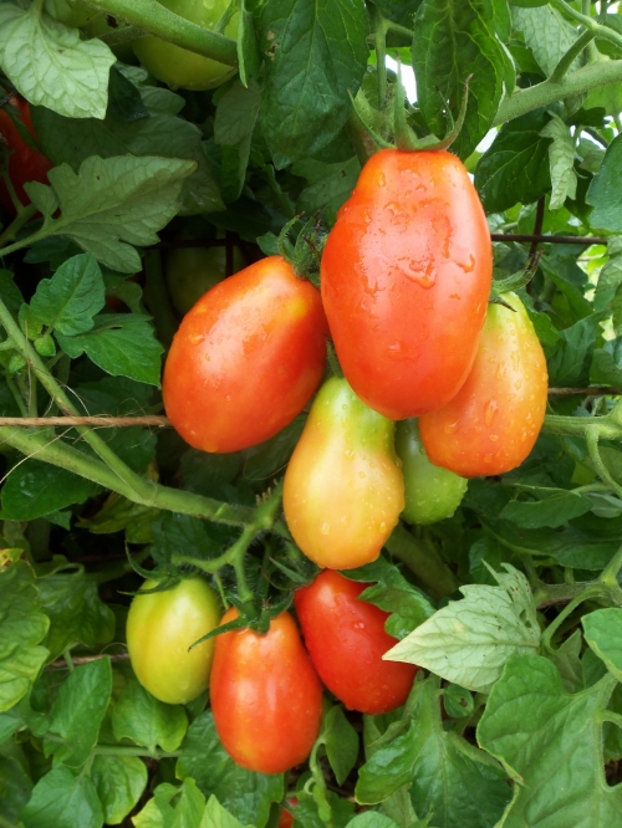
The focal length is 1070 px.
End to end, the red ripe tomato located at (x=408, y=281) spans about 7.9 centimeters.
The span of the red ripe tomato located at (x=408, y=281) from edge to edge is 5.0 centimeters.
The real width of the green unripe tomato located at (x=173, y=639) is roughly 3.4 centimeters.
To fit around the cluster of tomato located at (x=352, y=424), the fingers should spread 11.9 centimeters.
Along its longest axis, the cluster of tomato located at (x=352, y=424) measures 21.0 centimeters.
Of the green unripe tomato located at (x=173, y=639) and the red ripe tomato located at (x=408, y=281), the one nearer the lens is the red ripe tomato.
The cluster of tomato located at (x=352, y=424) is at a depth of 36.4 centimeters.
